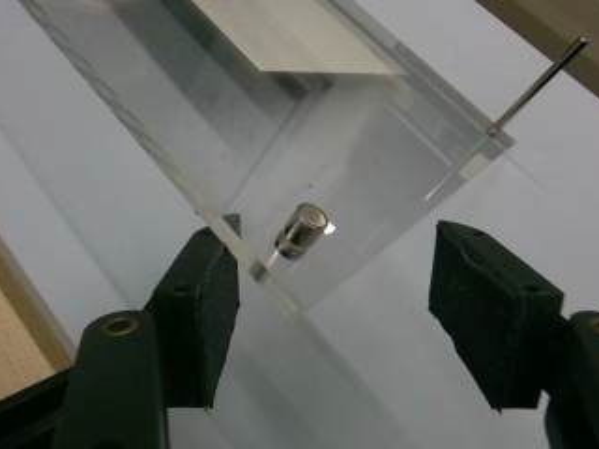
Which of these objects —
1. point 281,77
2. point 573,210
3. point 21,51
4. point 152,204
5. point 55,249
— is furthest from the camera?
point 573,210

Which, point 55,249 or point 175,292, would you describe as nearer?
point 175,292

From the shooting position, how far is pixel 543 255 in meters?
0.20

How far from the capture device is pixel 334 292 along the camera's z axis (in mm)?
157

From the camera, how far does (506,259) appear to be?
0.08 meters

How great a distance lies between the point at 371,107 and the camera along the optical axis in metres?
0.23

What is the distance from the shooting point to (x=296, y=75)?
0.22m

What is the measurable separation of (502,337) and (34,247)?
0.435 feet

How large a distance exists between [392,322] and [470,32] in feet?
1.08

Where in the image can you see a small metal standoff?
(302, 229)

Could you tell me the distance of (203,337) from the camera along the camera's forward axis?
7.0 cm

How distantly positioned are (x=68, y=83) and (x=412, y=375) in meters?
0.18

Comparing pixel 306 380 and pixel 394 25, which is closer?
pixel 306 380

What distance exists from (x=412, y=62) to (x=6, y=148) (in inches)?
9.65

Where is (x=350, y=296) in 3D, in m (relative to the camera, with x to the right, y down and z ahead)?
(0.020, 0.028, 0.160)

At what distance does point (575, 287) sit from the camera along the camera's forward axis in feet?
0.64

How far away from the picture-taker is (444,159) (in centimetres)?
22.4

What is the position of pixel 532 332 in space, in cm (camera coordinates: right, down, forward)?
(4.1, 1.9, 7.1)
